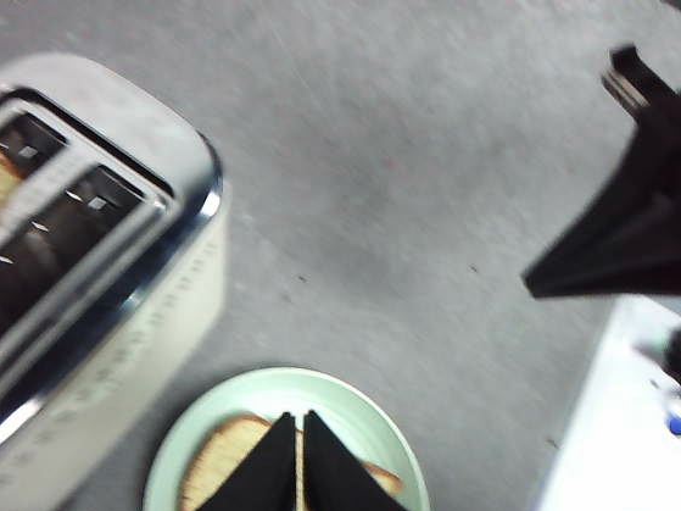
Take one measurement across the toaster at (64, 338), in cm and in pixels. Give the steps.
Physical size ≈ 28.6 cm
Edge pixels: (64, 54), (64, 500)
Size in pixels = 500 − 54 = 446 px
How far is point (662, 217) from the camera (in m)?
0.220
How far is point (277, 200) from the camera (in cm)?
52.9
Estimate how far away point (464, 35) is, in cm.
66.1
